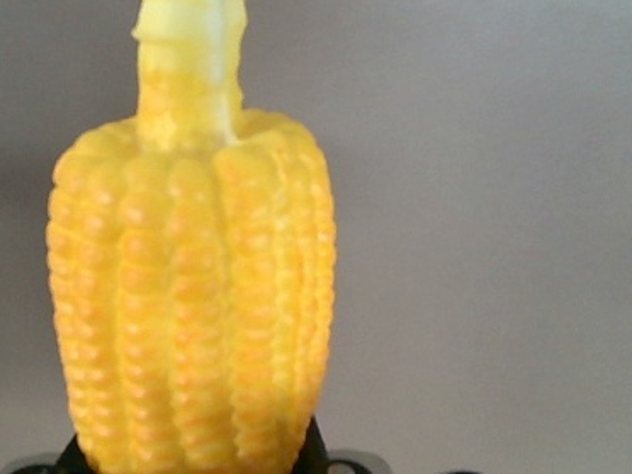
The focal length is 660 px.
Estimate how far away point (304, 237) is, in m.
0.106
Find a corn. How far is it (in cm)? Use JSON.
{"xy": [194, 225], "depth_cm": 9.7}
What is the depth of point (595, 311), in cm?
30.4
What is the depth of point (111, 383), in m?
0.107
